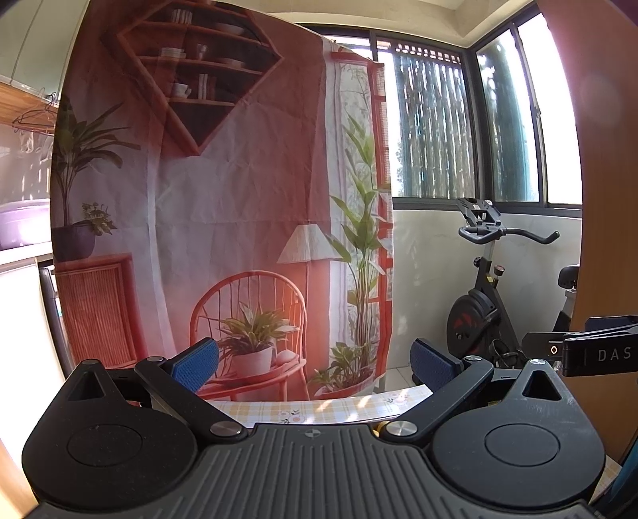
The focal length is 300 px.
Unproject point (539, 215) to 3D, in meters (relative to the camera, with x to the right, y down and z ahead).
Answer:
(1.159, -0.281, 1.190)

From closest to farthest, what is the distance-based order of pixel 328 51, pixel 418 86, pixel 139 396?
pixel 139 396 → pixel 328 51 → pixel 418 86

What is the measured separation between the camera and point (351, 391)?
3.996ft

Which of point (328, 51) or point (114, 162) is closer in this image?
point (114, 162)

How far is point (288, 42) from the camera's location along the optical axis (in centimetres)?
81.6

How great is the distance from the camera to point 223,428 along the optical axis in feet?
0.198

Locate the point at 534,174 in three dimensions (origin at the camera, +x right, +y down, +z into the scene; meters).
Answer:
(1.300, -0.563, 1.331)

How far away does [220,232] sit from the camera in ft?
2.579

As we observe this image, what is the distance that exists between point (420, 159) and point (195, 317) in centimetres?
163.7

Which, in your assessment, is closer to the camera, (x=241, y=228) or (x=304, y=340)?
(x=241, y=228)

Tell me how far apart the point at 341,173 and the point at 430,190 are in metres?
0.999

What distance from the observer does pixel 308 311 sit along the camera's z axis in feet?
3.370

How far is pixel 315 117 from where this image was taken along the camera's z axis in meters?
0.940

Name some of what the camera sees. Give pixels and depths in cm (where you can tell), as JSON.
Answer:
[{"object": "wooden panel", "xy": [598, 199]}, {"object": "exercise bike", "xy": [490, 303], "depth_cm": 128.3}, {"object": "printed fabric backdrop", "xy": [223, 199], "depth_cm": 78.0}]

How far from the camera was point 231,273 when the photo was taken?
2.697ft

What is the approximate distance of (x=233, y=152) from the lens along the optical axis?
777 mm

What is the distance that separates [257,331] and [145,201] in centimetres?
50.3

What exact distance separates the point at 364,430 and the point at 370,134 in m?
1.246
